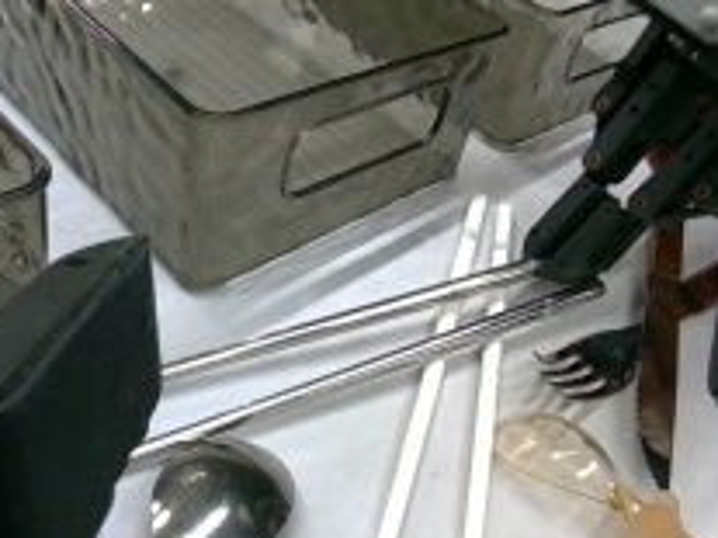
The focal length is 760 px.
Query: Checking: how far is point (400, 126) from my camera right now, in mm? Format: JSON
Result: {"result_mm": 370}
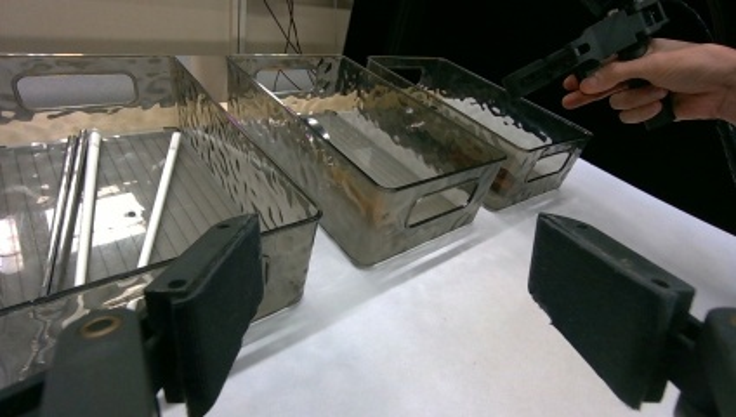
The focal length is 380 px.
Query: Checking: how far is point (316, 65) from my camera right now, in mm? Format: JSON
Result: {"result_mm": 462}
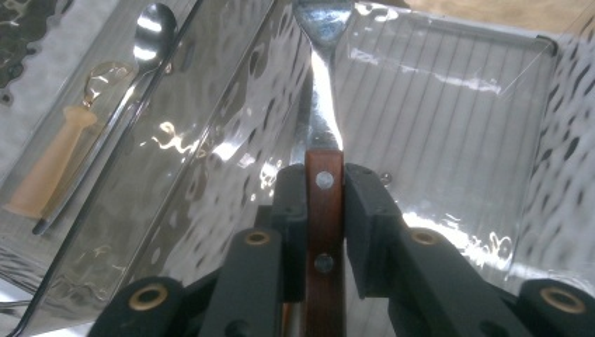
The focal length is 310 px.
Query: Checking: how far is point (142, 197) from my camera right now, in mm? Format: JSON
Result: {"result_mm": 151}
